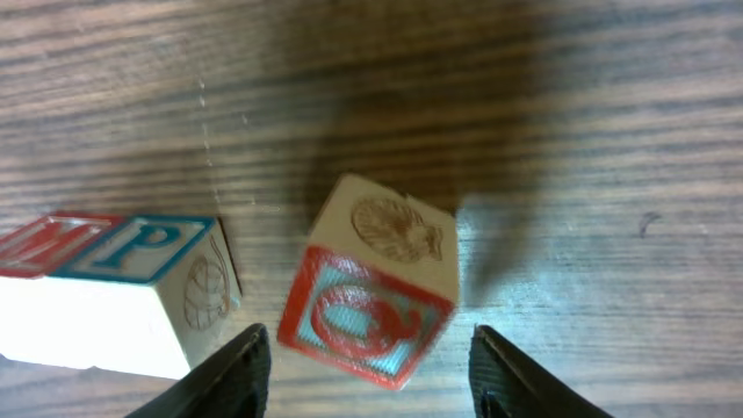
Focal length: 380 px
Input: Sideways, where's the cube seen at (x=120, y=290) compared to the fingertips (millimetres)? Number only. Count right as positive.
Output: -55
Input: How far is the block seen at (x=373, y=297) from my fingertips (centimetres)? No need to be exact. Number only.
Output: 3
